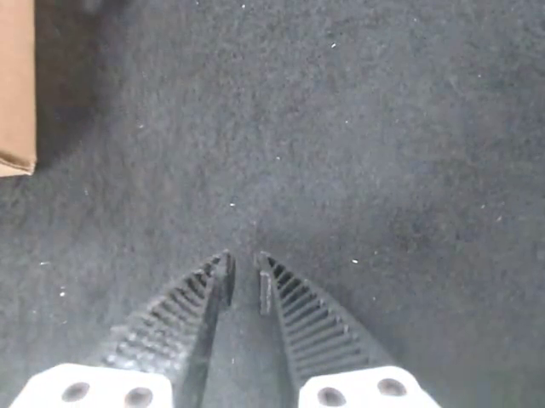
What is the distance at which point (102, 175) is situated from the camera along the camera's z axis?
15.4 cm

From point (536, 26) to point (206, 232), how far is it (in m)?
0.150

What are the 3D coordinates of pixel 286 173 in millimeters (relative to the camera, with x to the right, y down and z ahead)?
(7, -10, 151)

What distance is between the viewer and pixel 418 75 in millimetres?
148

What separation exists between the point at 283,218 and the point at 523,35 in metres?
0.115

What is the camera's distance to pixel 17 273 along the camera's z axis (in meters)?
0.153

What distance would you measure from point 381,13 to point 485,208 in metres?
0.084

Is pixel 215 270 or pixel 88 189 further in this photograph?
pixel 88 189

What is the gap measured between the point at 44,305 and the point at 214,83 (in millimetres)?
110

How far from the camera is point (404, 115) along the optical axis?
14.8cm

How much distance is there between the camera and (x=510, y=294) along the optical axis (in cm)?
14.3

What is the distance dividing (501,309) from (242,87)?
0.129 meters

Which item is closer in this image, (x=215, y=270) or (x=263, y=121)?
(x=215, y=270)

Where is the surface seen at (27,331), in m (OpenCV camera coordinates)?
(-0.094, 0.052, 0.151)

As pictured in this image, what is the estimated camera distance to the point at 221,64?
0.504ft

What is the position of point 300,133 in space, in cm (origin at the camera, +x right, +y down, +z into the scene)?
(1.3, -2.6, 15.1)

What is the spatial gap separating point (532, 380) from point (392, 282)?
0.202 ft

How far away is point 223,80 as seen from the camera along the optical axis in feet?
0.504

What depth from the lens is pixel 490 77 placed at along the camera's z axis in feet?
0.481

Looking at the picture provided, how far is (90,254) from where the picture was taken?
153 millimetres
